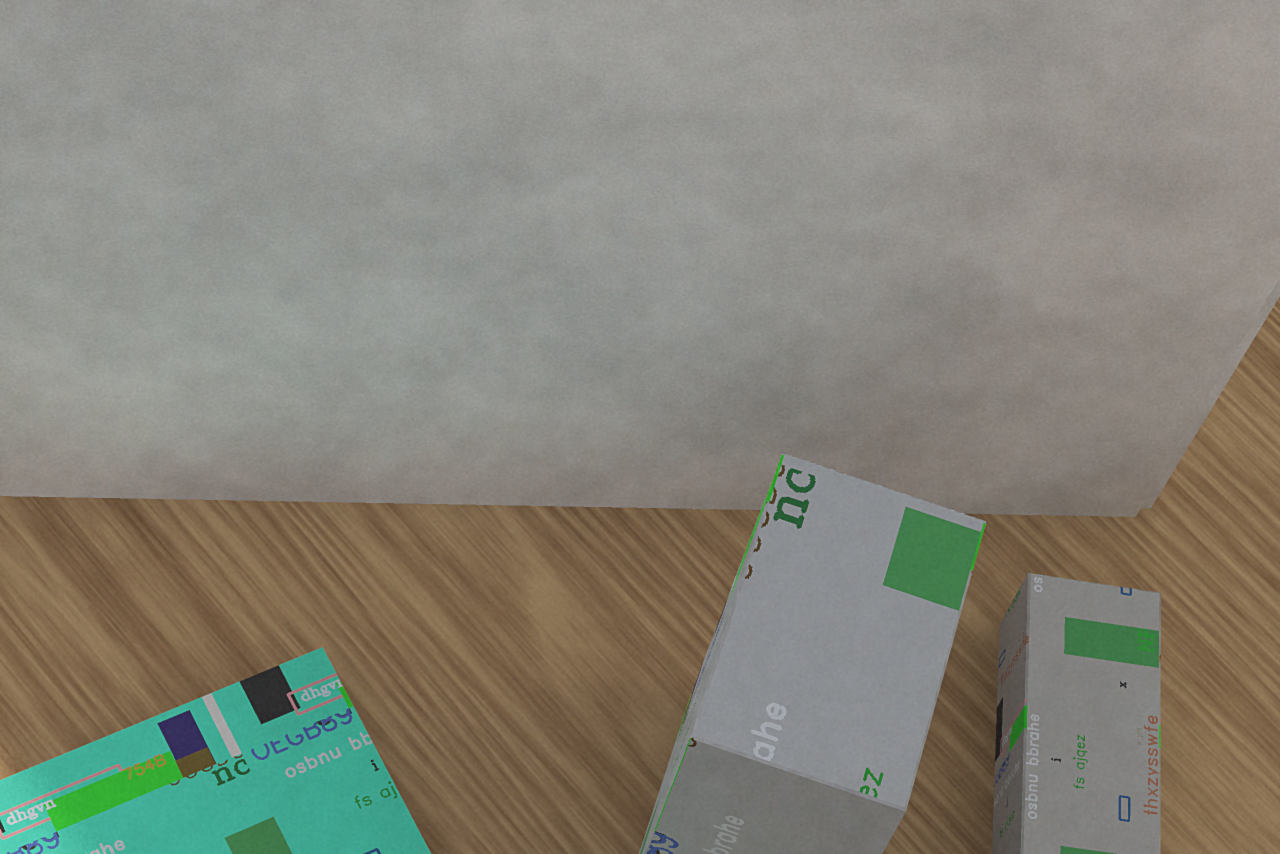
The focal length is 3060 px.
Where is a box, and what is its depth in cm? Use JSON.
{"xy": [818, 673], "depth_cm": 86.6}
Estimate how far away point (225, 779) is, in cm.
99.3
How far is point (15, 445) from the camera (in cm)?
102.2
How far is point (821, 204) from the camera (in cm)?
92.3
